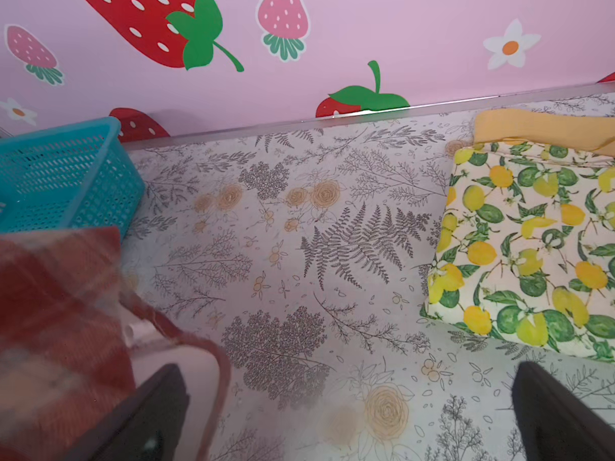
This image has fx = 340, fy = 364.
[request] Looking at this photo, which direction (right or left) should the gripper shift to line up with the lemon-print skirt?
[reply] Right
[request] If the gripper moves 30 centimetres forward, will its fingertips undershoot the lemon-print skirt?
[reply] No
